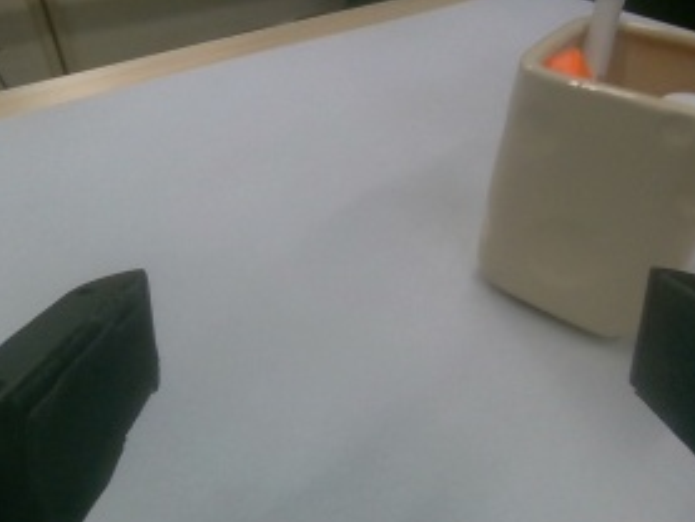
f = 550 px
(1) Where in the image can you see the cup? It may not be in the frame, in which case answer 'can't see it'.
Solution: [623, 169]
